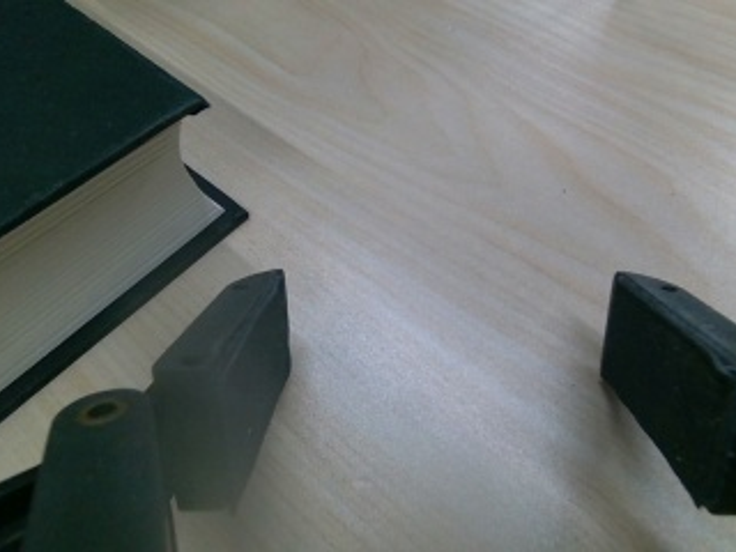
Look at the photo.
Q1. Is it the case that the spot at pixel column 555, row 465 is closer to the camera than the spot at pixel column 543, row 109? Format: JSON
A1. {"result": true}

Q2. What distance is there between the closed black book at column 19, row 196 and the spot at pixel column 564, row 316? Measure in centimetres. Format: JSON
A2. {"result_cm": 11}

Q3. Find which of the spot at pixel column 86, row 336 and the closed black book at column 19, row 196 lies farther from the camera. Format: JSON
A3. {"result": "spot at pixel column 86, row 336"}

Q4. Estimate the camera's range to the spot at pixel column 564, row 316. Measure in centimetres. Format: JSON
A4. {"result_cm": 11}

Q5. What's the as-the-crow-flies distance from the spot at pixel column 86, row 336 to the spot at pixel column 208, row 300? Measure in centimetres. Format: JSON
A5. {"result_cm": 3}

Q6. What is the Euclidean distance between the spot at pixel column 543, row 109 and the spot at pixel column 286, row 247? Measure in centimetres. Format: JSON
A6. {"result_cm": 8}

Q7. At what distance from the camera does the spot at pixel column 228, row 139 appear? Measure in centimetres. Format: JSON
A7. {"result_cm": 14}

